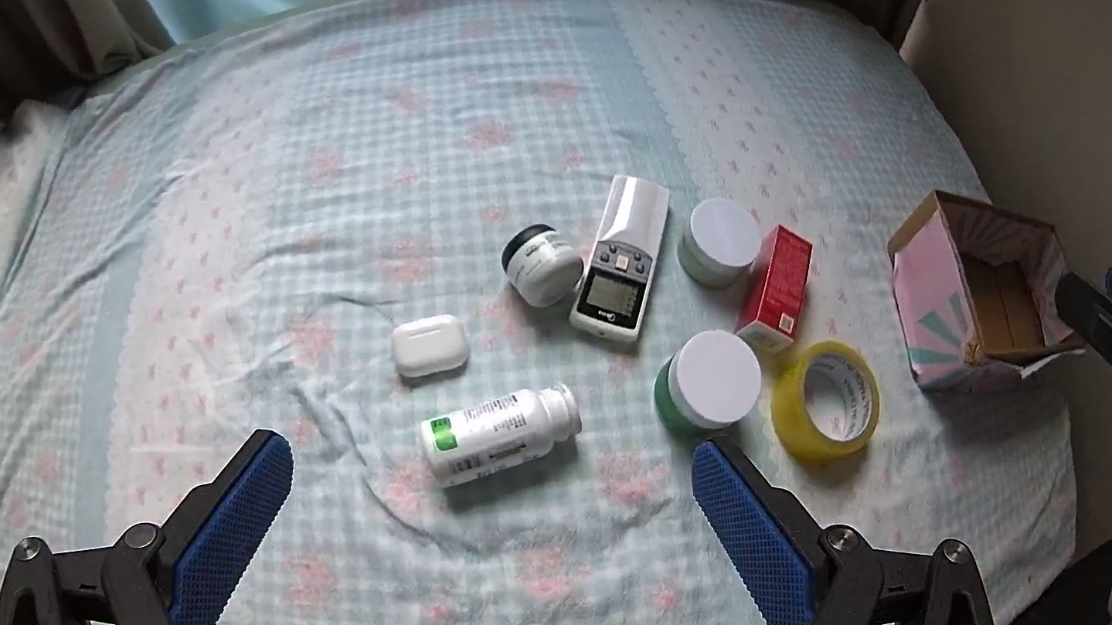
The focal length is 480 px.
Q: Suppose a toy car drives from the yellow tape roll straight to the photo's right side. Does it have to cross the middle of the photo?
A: no
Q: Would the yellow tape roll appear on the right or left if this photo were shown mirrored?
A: left
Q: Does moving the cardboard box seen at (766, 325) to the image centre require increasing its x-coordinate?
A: no
